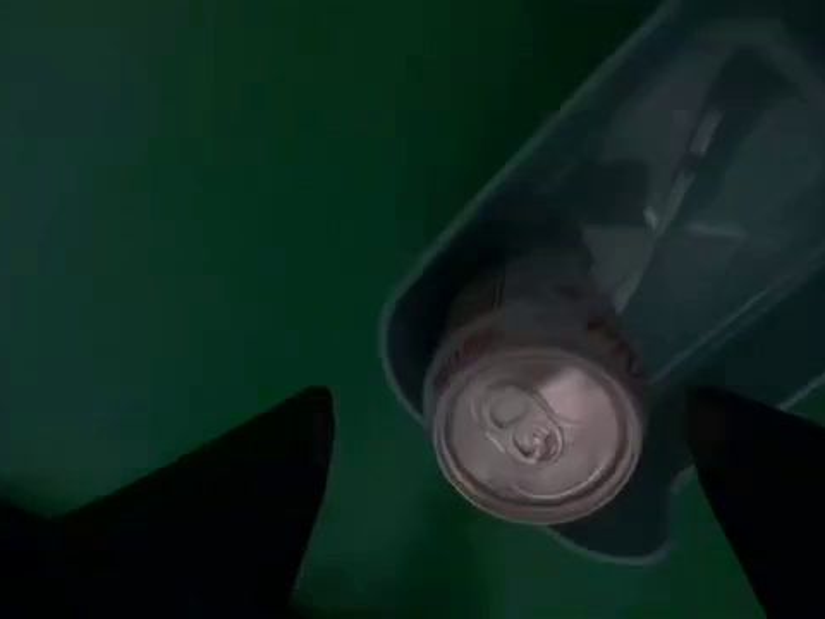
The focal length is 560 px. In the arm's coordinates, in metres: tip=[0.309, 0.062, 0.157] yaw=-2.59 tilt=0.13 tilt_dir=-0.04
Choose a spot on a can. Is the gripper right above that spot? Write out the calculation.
Can: pixel (538, 439)
Spot straight below the gripper: (508, 378)
Offset right in the image: about 0.007 m
Offset up in the image: about -0.015 m
Image right, in the arm's axes = (cos(yaw), sin(yaw)) = (cos(-2.59), sin(-2.59)) = (-0.852, -0.524)
Image up, in the arm's axes = (-sin(yaw), cos(yaw)) = (0.524, -0.852)
Move = offset right * image right + offset up * image up = 0.007 * (-0.852, -0.524) + (-0.015) * (0.524, -0.852) = (-0.014, 0.009) m
Target = tip + move = (0.309, 0.062) + (-0.014, 0.009) = (0.295, 0.071) m
Distance to move = sqrt((-0.014)^2 + 0.009^2) = 0.017 m
Lined up (within 0.02 m)? 0.017 < 0.02, so yes
